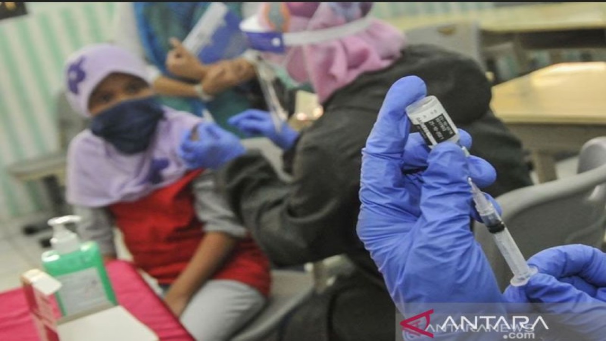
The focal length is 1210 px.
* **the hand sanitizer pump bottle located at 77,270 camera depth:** 1.89 m.
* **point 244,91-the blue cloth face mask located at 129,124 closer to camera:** The blue cloth face mask located at 129,124.
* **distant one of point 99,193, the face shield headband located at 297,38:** Point 99,193.
